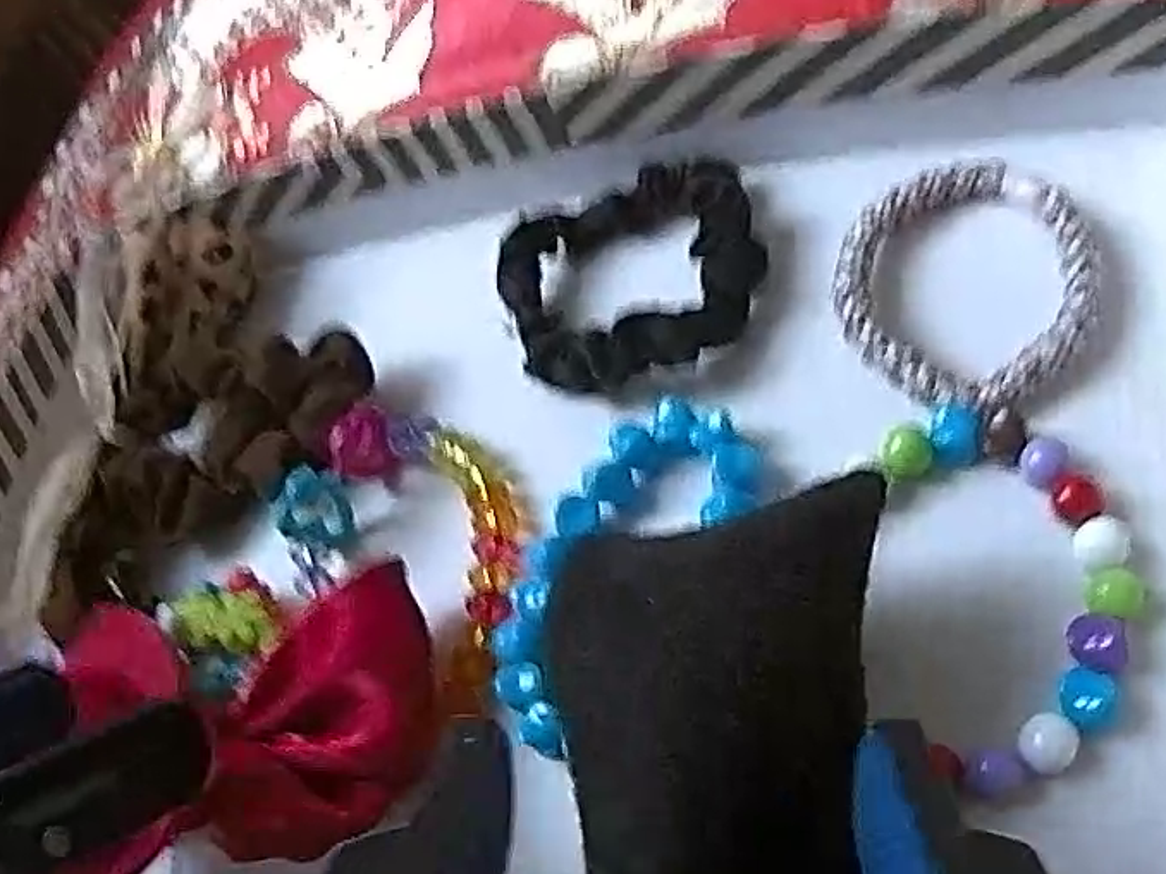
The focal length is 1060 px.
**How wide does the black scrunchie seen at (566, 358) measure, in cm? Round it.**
About 6 centimetres across.

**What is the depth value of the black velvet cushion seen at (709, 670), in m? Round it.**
The black velvet cushion seen at (709, 670) sits about 0.15 metres away.

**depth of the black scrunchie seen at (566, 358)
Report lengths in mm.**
I'd say 226 millimetres.

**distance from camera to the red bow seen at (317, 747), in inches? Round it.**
Close to 7 inches.

